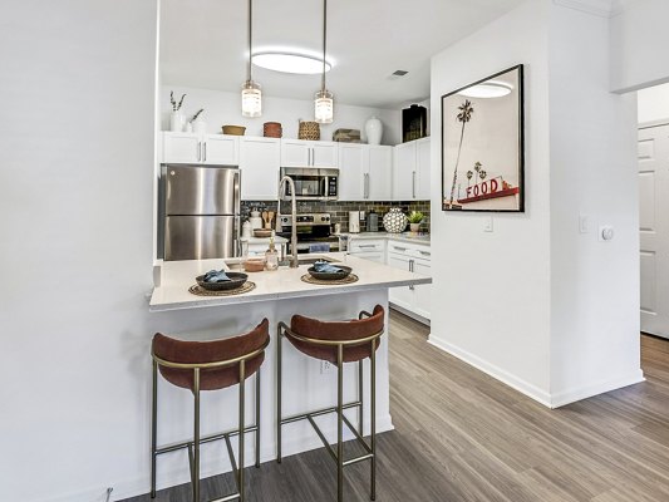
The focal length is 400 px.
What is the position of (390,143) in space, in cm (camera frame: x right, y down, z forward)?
(79, -150, 565)

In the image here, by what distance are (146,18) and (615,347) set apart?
11.1ft

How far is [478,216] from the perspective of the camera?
10.2ft

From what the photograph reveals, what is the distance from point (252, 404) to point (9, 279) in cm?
116

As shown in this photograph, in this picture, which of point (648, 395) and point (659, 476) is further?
point (648, 395)

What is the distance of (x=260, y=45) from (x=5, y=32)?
7.06 ft

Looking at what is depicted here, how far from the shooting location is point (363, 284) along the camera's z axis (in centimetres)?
189

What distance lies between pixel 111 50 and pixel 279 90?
3208 mm

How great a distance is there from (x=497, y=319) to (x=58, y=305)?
268cm

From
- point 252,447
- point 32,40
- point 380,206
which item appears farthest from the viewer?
point 380,206

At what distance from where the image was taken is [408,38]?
3.22 meters

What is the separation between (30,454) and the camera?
5.54 ft

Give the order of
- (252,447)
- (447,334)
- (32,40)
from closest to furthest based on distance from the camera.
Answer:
(32,40)
(252,447)
(447,334)

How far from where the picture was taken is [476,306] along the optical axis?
3166mm

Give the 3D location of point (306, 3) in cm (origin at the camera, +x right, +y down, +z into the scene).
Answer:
(-18, -166, 272)

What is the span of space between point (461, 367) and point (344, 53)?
9.30 feet

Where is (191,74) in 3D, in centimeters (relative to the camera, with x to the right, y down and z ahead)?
(-147, -181, 420)

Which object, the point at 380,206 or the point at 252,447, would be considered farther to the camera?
the point at 380,206

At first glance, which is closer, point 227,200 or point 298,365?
point 298,365

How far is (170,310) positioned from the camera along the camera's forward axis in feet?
5.60

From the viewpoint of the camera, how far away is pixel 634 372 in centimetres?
287

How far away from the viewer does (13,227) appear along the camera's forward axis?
5.32 ft

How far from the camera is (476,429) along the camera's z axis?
229cm
